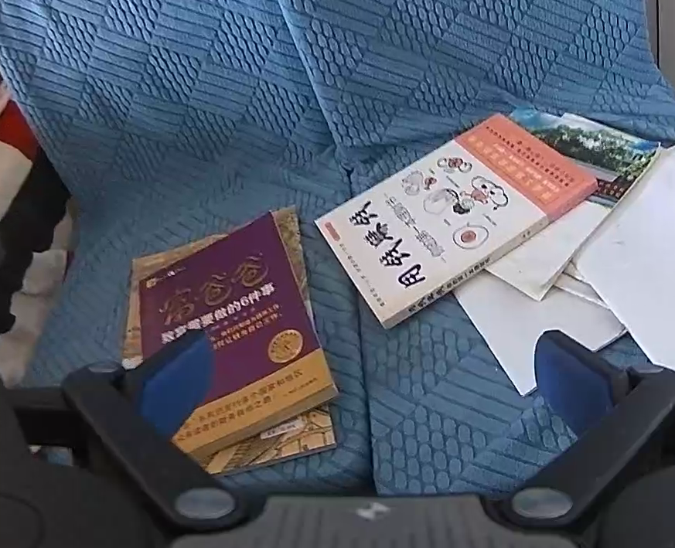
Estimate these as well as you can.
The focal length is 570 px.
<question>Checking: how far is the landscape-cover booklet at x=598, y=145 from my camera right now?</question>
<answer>46.7 cm</answer>
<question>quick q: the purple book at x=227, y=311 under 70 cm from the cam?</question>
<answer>yes</answer>
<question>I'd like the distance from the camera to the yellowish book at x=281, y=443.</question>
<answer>39.1 cm</answer>
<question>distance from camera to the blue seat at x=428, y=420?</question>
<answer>37.9 cm</answer>
